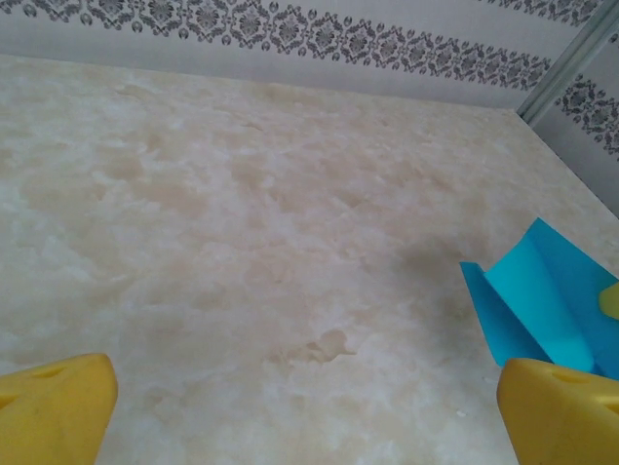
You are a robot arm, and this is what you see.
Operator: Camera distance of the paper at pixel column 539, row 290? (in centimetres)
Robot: Looks like 29.0 centimetres.
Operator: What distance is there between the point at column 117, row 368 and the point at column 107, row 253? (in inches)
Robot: Straight line: 4.1 inches.
